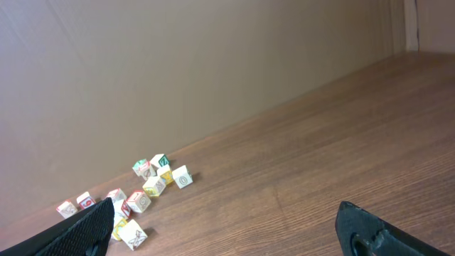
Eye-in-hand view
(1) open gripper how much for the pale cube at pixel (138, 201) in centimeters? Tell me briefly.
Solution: About 3.8 centimetres.
